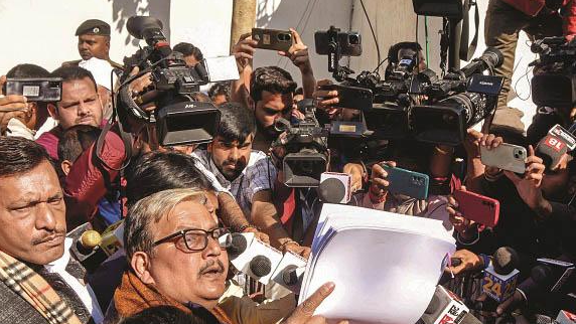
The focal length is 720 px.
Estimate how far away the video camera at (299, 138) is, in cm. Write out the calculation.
Edge pixels: (304, 99), (309, 188)
Actual size ~ 39.1 cm
Size in the image = sqrt((309 - 304)**2 + (188 - 99)**2) = 89 px
Depth = focal length * actual size / size in the image = 720 * 39.1 / 89 = 316.3 cm
